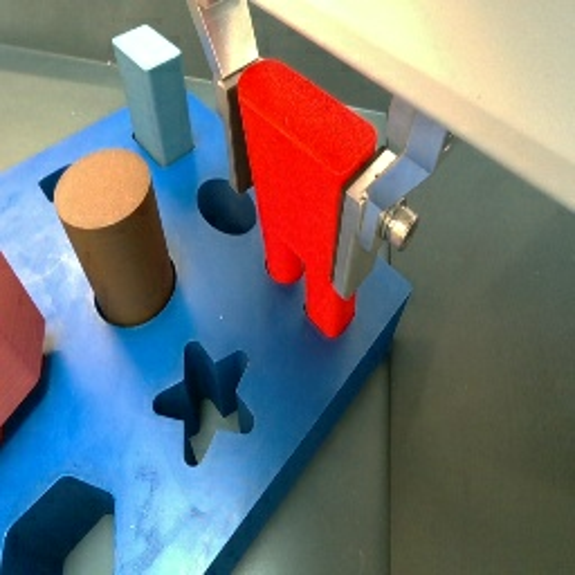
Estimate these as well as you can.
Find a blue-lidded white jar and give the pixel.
not in frame
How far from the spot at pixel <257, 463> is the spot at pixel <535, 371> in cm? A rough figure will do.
about 13 cm
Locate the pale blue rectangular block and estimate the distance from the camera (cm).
<153, 86>, 21 cm
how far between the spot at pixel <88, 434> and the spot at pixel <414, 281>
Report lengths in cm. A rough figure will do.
about 20 cm
